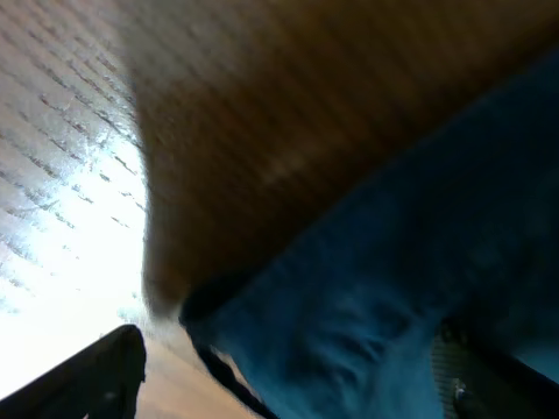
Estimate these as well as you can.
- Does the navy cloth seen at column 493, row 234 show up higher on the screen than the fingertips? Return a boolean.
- True
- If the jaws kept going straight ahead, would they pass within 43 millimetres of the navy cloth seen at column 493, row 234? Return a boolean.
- False
